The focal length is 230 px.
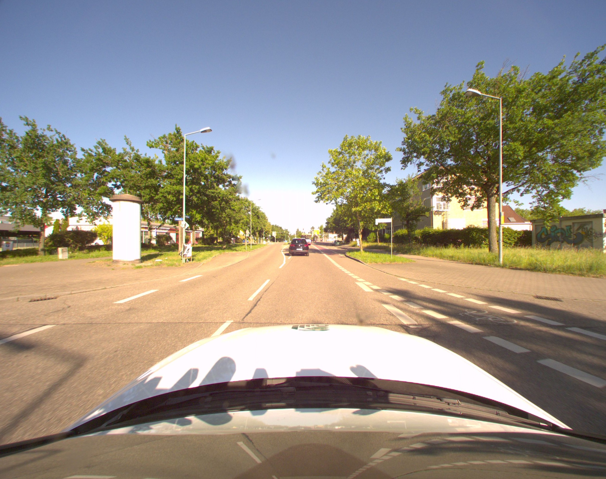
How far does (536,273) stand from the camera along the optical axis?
902 centimetres

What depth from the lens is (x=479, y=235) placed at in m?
20.4

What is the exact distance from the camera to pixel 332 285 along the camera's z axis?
763cm

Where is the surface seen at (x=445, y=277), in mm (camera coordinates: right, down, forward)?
(5441, 1543, 8897)

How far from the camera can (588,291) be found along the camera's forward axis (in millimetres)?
6522

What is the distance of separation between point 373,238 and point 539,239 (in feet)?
103

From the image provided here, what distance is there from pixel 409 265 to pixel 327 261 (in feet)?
17.0

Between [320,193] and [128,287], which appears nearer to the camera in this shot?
[128,287]

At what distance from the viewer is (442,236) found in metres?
25.1

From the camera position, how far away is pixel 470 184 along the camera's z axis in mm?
16291

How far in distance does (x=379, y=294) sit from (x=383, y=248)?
88.1 ft

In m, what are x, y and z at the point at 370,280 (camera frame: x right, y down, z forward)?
(2.38, 1.59, 8.58)

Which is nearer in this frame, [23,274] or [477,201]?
[23,274]

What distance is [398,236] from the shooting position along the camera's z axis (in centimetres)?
3467

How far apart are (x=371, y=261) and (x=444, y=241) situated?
1460 cm

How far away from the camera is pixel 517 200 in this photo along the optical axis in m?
15.0

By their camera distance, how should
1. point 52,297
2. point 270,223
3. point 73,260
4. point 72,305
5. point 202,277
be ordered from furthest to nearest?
1. point 270,223
2. point 73,260
3. point 202,277
4. point 52,297
5. point 72,305

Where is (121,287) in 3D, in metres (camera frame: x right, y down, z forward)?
(-6.48, 1.70, 7.93)

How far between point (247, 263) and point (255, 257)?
547 centimetres

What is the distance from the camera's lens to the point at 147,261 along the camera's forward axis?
49.5 feet

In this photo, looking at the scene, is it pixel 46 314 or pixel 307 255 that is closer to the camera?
pixel 46 314

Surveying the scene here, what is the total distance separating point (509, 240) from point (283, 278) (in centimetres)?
2232

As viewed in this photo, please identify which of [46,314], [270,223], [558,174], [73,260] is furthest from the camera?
[270,223]
